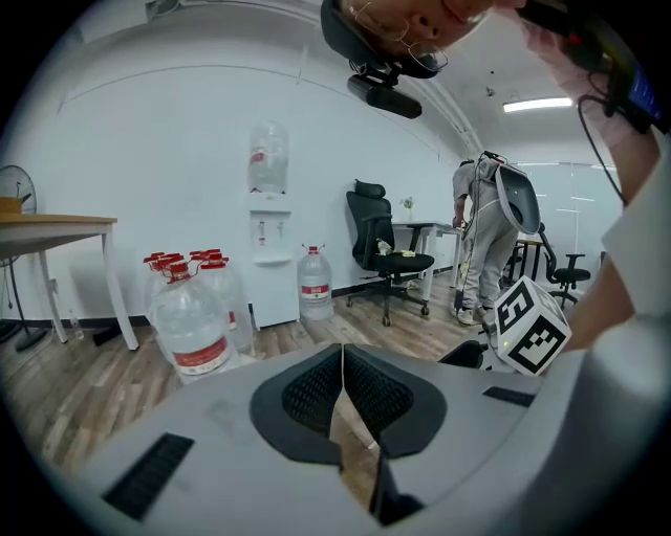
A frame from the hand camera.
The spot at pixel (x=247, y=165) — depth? ~0.852 m.
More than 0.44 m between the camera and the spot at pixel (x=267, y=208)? Yes.
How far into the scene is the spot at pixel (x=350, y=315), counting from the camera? ~1.163 m.
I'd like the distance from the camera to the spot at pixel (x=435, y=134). ~2.105 m.
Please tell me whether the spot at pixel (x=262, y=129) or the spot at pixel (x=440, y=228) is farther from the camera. The spot at pixel (x=440, y=228).
